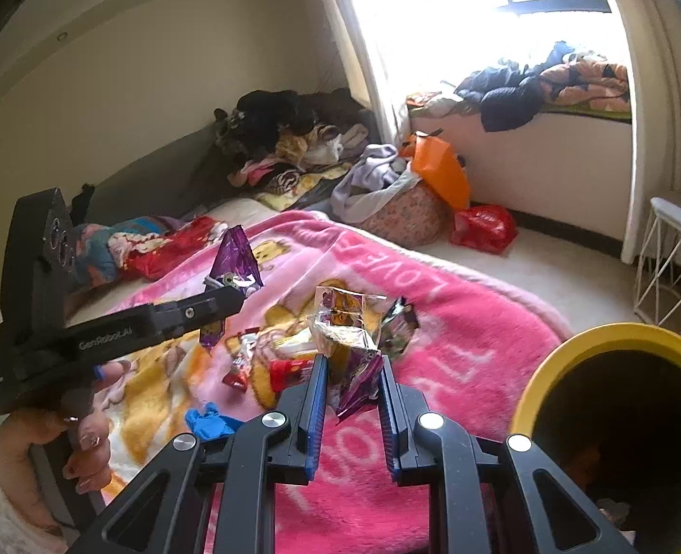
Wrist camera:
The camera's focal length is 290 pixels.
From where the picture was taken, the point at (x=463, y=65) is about one hundred forty-six centimetres away.
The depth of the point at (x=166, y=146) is one hundred eighty-one centimetres.
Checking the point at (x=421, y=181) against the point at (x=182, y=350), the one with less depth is the point at (x=182, y=350).
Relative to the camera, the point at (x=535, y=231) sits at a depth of one hundred thirty-three centimetres.
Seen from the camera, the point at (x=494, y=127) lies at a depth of one hundred twenty centimetres.
